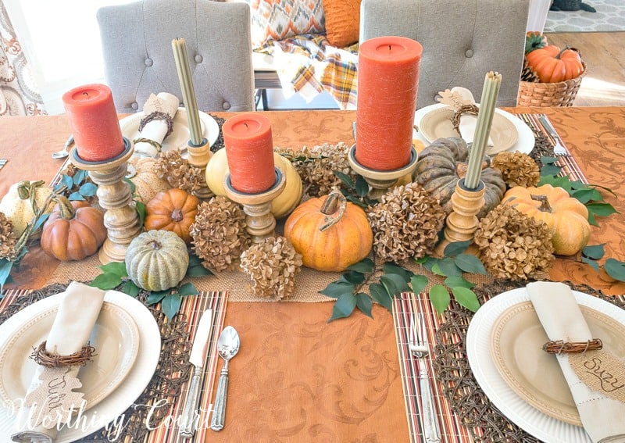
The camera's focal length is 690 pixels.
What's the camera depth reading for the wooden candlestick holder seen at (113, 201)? 113.2 centimeters.
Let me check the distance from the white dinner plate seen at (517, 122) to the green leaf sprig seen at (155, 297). 86.4 centimeters.
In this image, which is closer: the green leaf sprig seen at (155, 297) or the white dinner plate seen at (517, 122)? The green leaf sprig.
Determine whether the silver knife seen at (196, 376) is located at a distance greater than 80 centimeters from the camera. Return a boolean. True
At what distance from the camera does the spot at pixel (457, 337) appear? 105.1 centimeters.
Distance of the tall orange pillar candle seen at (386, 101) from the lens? 105.8 centimeters.
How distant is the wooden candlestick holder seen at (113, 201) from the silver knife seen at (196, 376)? 32.8 centimeters.
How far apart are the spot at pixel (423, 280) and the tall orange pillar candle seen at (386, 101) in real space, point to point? 29.7 centimeters.
